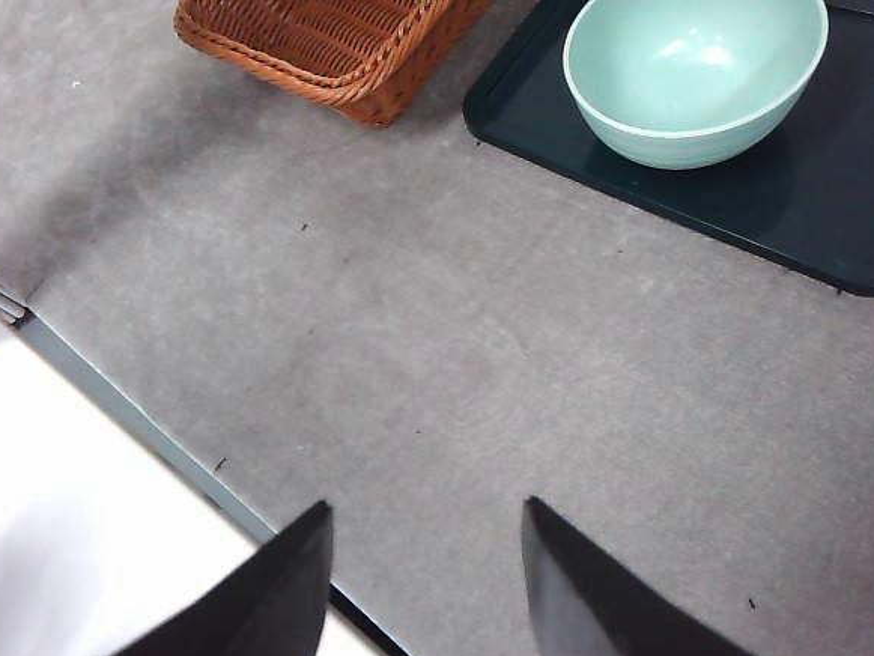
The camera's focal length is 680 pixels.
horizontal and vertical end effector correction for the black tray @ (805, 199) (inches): 7.4 right, then 0.9 up
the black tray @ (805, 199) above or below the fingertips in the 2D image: above
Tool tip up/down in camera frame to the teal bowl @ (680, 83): up
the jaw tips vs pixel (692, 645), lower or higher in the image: higher
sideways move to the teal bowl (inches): 5.7 right
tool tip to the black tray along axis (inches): 9.4
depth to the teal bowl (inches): 15.1
